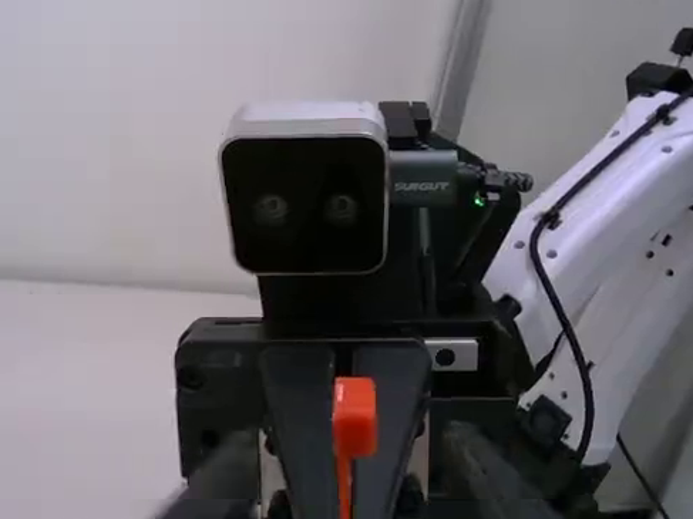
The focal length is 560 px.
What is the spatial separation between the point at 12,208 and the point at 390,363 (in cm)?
84.9

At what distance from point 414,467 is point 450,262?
106 millimetres

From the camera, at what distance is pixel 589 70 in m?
0.890

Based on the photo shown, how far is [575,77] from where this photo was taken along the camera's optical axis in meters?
0.890

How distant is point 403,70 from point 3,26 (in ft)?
1.813

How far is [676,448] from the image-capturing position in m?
1.391

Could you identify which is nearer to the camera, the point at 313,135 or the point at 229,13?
the point at 313,135

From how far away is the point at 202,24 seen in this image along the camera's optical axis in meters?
0.768

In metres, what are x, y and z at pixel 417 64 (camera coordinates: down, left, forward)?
(-0.301, -0.110, 0.852)

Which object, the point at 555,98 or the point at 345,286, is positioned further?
the point at 555,98

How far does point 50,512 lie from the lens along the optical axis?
0.505 m

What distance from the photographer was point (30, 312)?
788 mm

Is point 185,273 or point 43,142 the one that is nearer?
point 43,142

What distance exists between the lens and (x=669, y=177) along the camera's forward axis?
32.5cm

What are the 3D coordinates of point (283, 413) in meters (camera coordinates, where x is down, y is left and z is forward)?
(0.037, 0.015, 0.133)

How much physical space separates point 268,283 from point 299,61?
70.7cm

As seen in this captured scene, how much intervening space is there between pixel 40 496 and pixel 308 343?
495 millimetres

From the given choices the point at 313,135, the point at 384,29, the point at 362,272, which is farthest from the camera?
the point at 384,29

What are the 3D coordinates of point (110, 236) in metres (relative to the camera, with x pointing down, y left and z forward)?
(-0.036, 0.370, 0.869)

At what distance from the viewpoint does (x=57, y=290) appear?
0.853 m

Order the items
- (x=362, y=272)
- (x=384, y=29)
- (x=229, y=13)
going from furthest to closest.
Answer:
(x=384, y=29), (x=229, y=13), (x=362, y=272)

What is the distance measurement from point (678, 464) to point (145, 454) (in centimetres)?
138.8

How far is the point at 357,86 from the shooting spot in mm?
847
